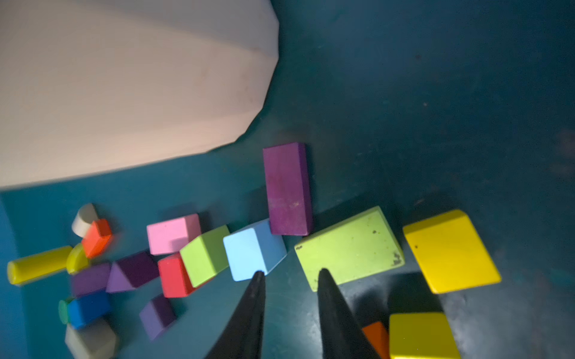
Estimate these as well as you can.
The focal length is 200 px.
- the long purple brick @ <284, 159> z-depth (inches): 5
